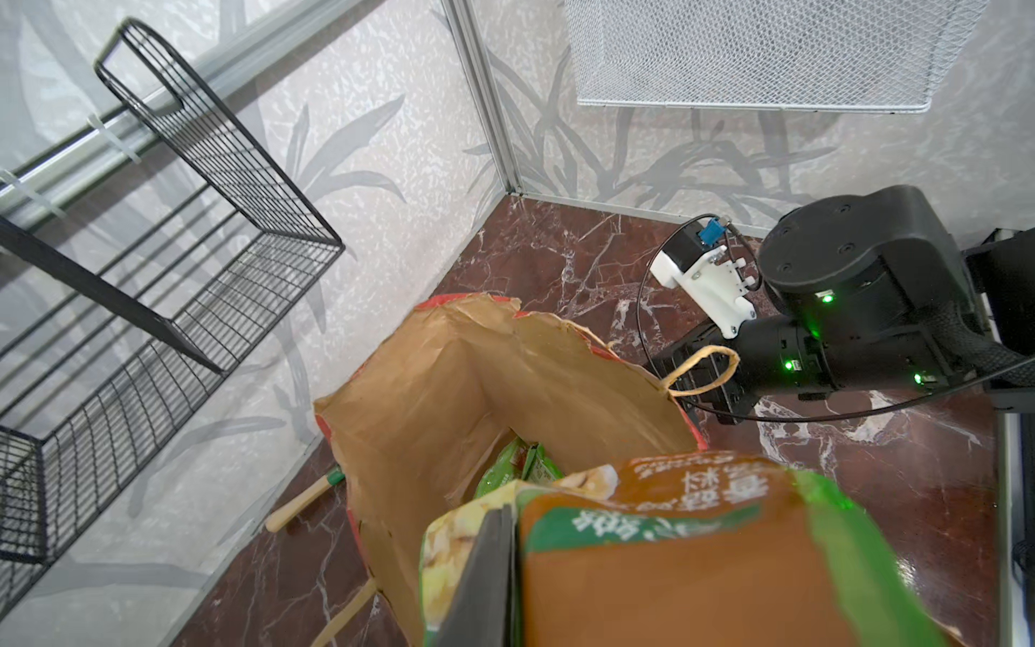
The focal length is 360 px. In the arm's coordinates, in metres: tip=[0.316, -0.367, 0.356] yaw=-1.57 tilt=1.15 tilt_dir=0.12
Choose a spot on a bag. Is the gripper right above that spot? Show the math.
Bag: at (483, 373)
Going straight down, the gripper lands at: (515, 527)
Offset right in the image ≈ -0.083 m
Offset up in the image ≈ 0.162 m
Image right, in the arm's axes = (cos(yaw), sin(yaw)) = (cos(-1.57), sin(-1.57)) = (0.001, -1.000)
Image up, in the arm's axes = (-sin(yaw), cos(yaw)) = (1.000, 0.001)
Move = offset right × image right + offset up × image up = -0.083 × (0.001, -1.000) + 0.162 × (1.000, 0.001) = (0.162, 0.083) m
Goal = tip + move = (0.316, -0.367) + (0.162, 0.083) = (0.478, -0.284) m
Length of the move = √(0.162² + 0.083²) = 0.182 m
Lined up (within 0.02 m)? 0.182 ≥ 0.02, so no
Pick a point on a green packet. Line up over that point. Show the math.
Green packet: at (523, 463)
Going straight down, the gripper lands at: (515, 527)
Offset right in the image ≈ -0.075 m (measured parallel to the ground, though from here the point appears right of the landing spot)
Offset up in the image ≈ 0.117 m
Image right, in the arm's axes = (cos(yaw), sin(yaw)) = (cos(-1.57), sin(-1.57)) = (0.001, -1.000)
Image up, in the arm's axes = (-sin(yaw), cos(yaw)) = (1.000, 0.001)
Move = offset right × image right + offset up × image up = -0.075 × (0.001, -1.000) + 0.117 × (1.000, 0.001) = (0.117, 0.075) m
Goal = tip + move = (0.316, -0.367) + (0.117, 0.075) = (0.433, -0.292) m
Length of the move = √(0.117² + 0.075²) = 0.139 m
Lined up to begin with (within 0.02 m)? 0.139 ≥ 0.02, so no
